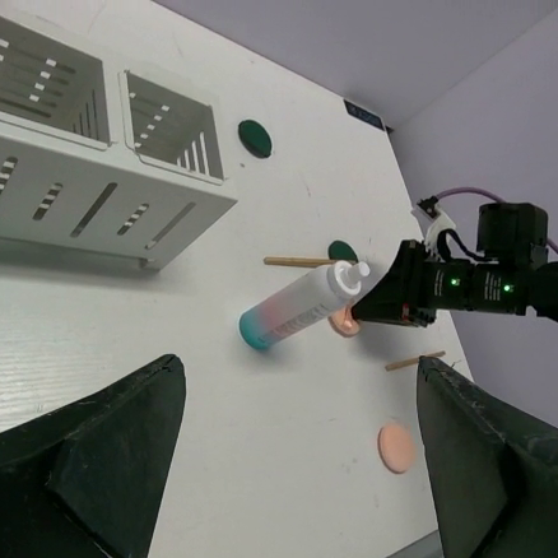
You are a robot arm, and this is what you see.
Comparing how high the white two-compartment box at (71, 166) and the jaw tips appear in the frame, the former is higher.
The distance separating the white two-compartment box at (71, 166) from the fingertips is 25cm.
